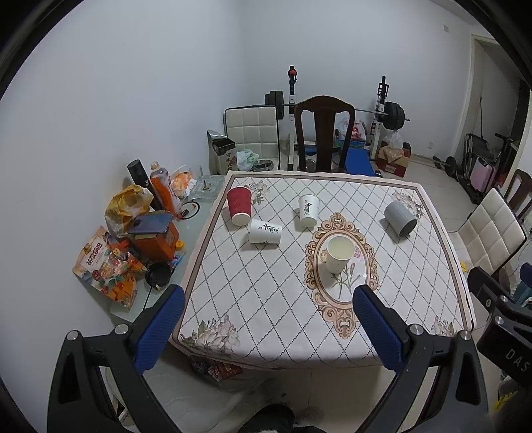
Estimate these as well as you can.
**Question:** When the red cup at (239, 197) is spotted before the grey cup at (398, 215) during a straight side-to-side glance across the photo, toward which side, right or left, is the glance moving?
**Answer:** Right

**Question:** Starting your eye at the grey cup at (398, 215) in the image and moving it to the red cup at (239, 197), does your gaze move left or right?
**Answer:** Left

